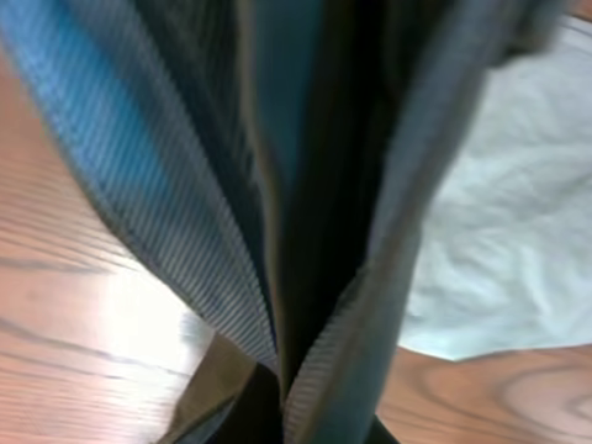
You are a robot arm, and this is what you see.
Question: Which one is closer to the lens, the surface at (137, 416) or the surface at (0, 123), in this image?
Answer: The surface at (0, 123)

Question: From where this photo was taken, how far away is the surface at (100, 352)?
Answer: 12.1 inches

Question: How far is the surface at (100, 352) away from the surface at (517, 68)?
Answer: 15.4 inches

